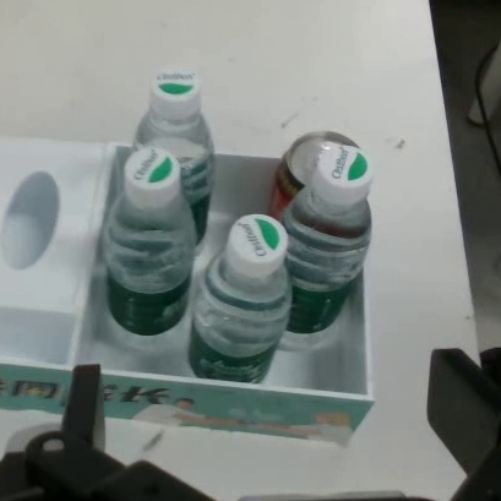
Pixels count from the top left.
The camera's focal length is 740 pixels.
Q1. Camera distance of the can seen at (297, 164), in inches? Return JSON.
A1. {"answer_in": 20.4}

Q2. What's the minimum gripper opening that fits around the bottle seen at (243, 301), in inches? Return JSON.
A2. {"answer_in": 2.1}

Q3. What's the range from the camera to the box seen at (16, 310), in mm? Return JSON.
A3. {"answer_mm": 502}

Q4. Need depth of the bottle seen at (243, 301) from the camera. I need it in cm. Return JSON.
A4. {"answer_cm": 42.1}

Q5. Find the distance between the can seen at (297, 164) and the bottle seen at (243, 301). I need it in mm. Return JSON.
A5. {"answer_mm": 145}

